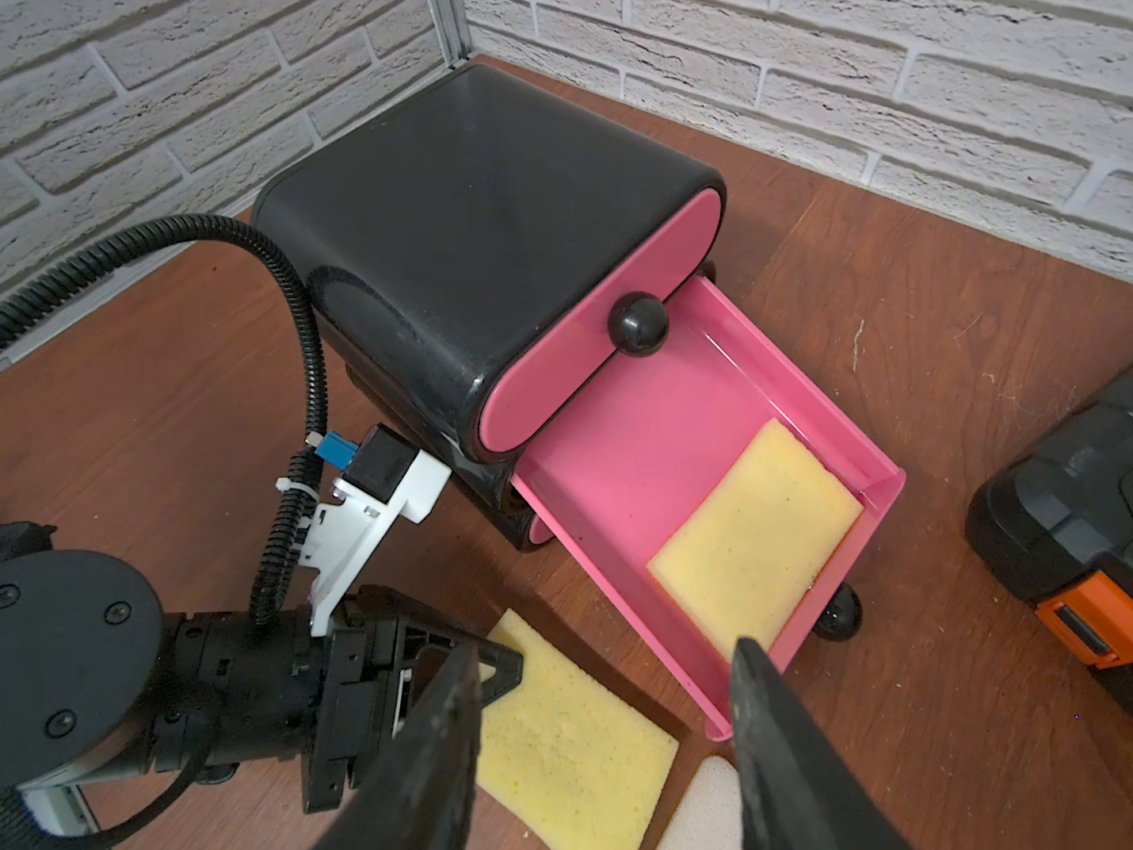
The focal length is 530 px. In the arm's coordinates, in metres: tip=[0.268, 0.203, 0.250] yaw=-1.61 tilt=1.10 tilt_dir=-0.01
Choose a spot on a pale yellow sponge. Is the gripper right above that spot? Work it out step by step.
Pale yellow sponge: pixel (574, 759)
Spot straight below the gripper: (630, 755)
Error right in the image ≈ -0.029 m
Error up in the image ≈ -0.002 m
Image right, in the arm's axes = (cos(yaw), sin(yaw)) = (cos(-1.61), sin(-1.61)) = (-0.039, -0.999)
Image up, in the arm's axes = (-sin(yaw), cos(yaw)) = (0.999, -0.039)
Move = error right · image right + error up · image up = -0.029 · (-0.039, -0.999) + (-0.002) · (0.999, -0.039) = (-0.001, 0.029) m
Target = tip + move = (0.268, 0.203) + (-0.001, 0.029) = (0.267, 0.232) m
Length of the move = √((-0.001)² + 0.029²) = 0.029 m
Lined up (within 0.02 m)? 0.029 ≥ 0.02, so no
